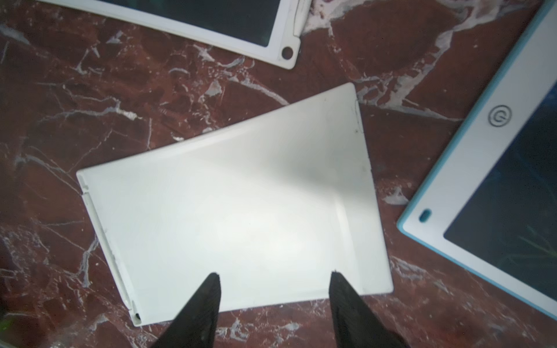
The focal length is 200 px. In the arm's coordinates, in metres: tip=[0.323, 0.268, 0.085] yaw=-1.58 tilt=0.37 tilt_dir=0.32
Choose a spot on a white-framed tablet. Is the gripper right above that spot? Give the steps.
White-framed tablet: at (480, 213)
Spot straight below the gripper: (285, 226)
Gap right in the image ~ 0.138 m
Gap up in the image ~ 0.019 m
Image right, in the arm's axes = (cos(yaw), sin(yaw)) = (cos(-1.58), sin(-1.58)) = (-0.009, -1.000)
Image up, in the arm's axes = (-sin(yaw), cos(yaw)) = (1.000, -0.009)
Move = gap right * image right + gap up * image up = 0.138 * (-0.009, -1.000) + 0.019 * (1.000, -0.009) = (0.018, -0.138) m
New position = tip + move = (0.323, 0.268) + (0.018, -0.138) = (0.341, 0.130) m
Distance to move = sqrt(0.018**2 + (-0.138)**2) = 0.139 m
Lined up (within 0.02 m)? 0.139 >= 0.02, so no
